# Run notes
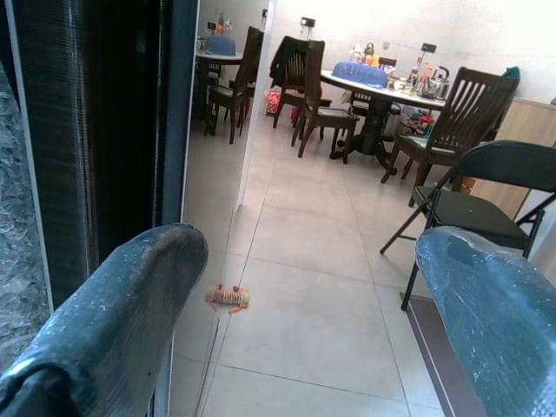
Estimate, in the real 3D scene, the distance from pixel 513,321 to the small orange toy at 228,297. around 115.7 cm
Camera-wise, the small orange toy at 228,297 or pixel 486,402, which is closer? pixel 486,402
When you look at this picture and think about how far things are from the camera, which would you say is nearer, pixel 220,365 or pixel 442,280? pixel 442,280
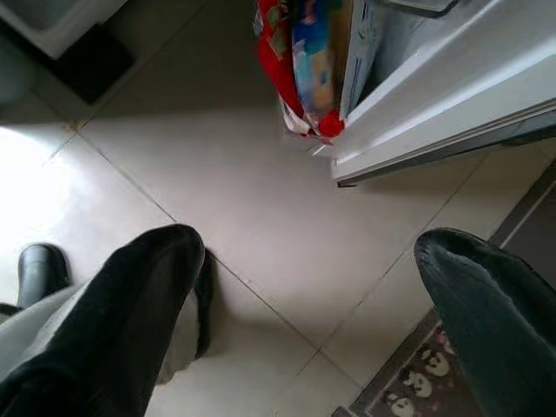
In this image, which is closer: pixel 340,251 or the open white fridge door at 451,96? the open white fridge door at 451,96
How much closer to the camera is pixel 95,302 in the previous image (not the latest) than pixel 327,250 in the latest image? 59.8 cm
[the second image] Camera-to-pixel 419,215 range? around 67.3 cm
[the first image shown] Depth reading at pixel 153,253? around 7.3 cm
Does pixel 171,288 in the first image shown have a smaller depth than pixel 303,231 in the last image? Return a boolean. true
